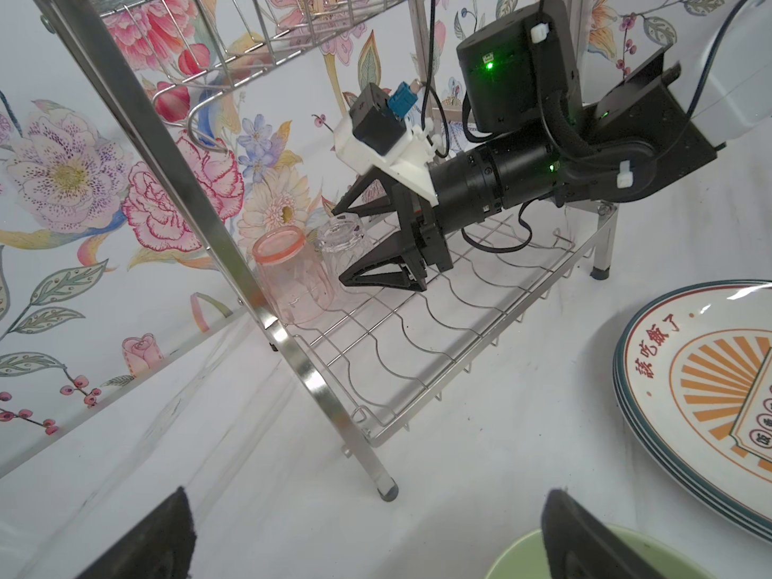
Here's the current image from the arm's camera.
Input: Does hugging the right side of the frame give less or more clearance from the white sunburst plate located at <749, 363> than hugging the left side?
Output: less
Input: A puck slides from the white sunburst plate located at <749, 363> horizontally toward the right border of the image. Will it go over the image's central vertical line?
Output: no
